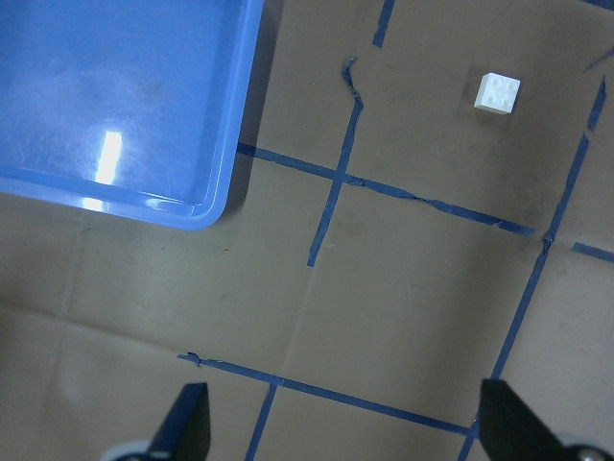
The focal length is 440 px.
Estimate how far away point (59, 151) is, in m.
0.46
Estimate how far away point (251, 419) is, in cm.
51.1
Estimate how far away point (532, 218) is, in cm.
47.5
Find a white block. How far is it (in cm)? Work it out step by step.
Position in the image: (497, 91)
Edge pixels: (479, 88), (514, 99)
Apparent size = √((514 − 479)² + (99 − 88)²) = 37 px
Actual size ≈ 3.6 cm
Depth = focal length × actual size ÷ apparent size = 440 × 3.6 ÷ 37 = 42.8 cm
